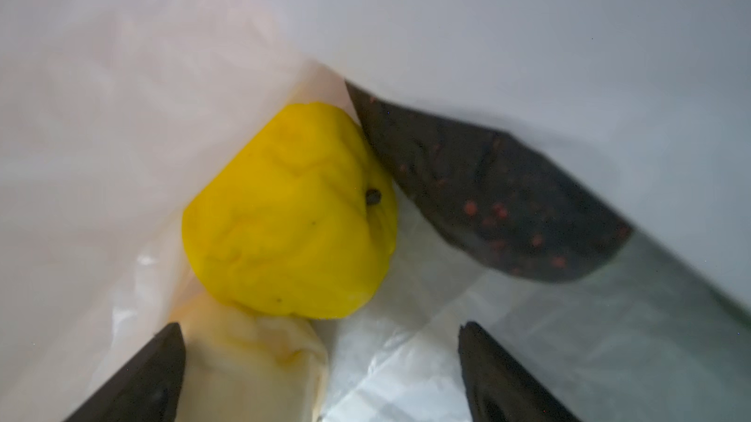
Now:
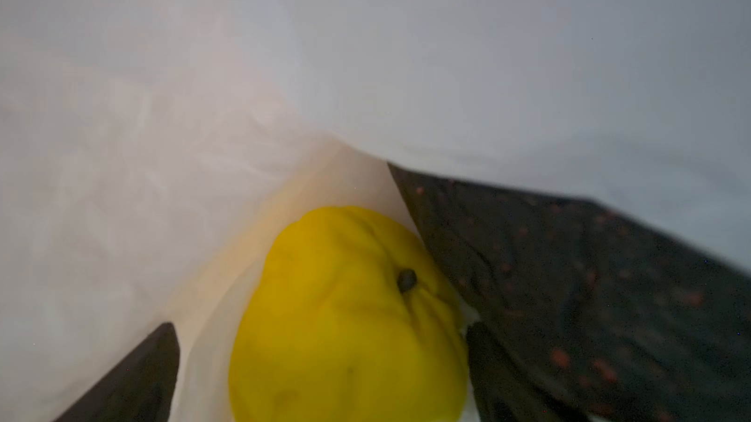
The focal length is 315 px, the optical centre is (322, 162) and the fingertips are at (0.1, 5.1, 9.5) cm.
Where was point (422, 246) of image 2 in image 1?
[377, 159]
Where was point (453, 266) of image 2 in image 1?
[396, 156]
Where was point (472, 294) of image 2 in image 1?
[409, 176]
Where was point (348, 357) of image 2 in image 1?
[313, 214]
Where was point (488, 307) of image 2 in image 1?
[421, 184]
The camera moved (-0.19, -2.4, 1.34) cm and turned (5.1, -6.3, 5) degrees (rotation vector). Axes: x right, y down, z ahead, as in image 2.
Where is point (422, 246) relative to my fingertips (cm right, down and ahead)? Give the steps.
Same point in image 1: (377, 159)
Lens distortion: small, but non-square pixels can throw off triangulation
Depth ≈ 10.6 cm
Right of the camera ≈ 3.4 cm
Down from the camera ≈ 2.6 cm
From the fingertips = (right, down, depth) - fingertips = (3.4, 2.6, 10.6) - (0.1, 5.1, 9.5) = (3.3, -2.5, 1.1) cm
Between the fingers? no
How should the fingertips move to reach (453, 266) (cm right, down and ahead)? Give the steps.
Same point in image 1: (396, 156)
Lens distortion: small, but non-square pixels can throw off triangulation
Depth ≈ 8.9 cm
Right of the camera ≈ 3.7 cm
Down from the camera ≈ 2.8 cm
From the fingertips = (right, down, depth) - fingertips = (3.7, 2.8, 8.9) - (0.1, 5.1, 9.5) = (3.6, -2.3, -0.6) cm
Between the fingers? no
